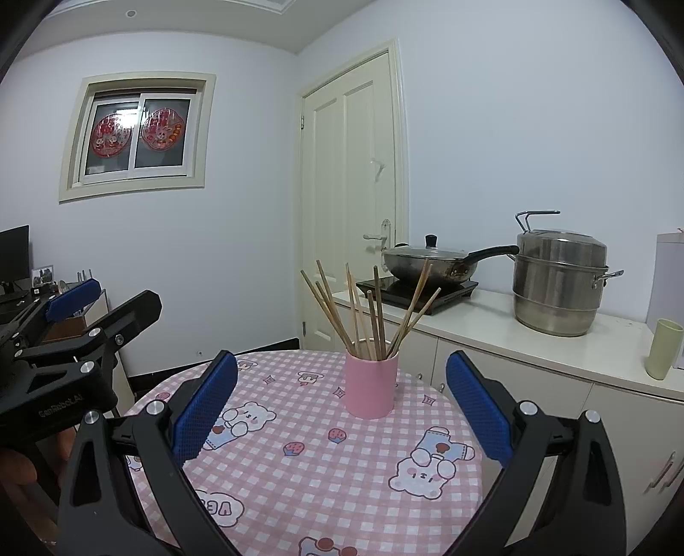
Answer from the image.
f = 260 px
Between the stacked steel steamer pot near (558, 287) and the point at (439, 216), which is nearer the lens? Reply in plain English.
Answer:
The stacked steel steamer pot near (558, 287) is nearer the lens.
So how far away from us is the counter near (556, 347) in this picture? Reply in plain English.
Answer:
That's 394 mm.
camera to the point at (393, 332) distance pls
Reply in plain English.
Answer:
About 634 mm from the camera.
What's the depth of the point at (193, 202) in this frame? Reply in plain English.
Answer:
Looks like 1360 mm.
